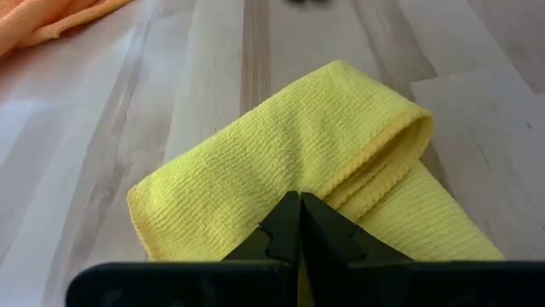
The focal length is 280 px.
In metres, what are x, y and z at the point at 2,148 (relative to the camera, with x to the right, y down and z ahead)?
(-0.183, -0.005, 0.184)

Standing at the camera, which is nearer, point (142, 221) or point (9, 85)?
point (142, 221)

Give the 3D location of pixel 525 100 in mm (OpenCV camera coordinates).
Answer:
(96, -21, 104)

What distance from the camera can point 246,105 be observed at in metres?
0.141

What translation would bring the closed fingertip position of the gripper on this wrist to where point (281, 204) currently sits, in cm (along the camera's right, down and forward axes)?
(-0.8, -0.3, -1.6)

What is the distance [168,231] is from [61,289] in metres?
0.066

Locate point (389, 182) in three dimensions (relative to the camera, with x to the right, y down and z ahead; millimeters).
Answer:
(40, 9, 96)

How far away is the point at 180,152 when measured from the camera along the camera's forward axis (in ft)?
0.456

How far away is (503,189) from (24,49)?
1.170 ft

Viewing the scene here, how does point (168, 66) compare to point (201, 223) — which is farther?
point (168, 66)

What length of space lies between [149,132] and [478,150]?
154mm

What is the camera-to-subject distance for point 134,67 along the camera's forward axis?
0.607 feet

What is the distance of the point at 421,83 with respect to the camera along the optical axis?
119 mm

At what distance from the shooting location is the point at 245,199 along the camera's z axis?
101 millimetres

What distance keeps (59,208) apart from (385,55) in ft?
0.604

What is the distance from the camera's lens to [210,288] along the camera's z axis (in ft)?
0.115

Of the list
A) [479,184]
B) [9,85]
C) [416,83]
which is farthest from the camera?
[9,85]

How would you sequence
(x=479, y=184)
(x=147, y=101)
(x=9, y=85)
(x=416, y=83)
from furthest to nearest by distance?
(x=9, y=85) > (x=147, y=101) > (x=416, y=83) > (x=479, y=184)

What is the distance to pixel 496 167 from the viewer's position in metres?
0.096

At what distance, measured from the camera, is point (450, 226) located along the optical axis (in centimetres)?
8.6

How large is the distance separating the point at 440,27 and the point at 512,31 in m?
0.028

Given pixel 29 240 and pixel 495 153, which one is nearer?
pixel 495 153

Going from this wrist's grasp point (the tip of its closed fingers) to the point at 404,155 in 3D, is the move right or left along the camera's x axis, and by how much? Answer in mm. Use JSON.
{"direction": "right", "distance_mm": 37}

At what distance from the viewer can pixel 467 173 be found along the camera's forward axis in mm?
98

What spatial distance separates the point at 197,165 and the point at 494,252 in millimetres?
104

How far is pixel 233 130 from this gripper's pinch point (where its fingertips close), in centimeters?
4.0

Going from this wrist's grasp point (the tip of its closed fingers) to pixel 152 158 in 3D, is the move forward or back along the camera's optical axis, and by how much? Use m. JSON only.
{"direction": "forward", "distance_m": 0.033}
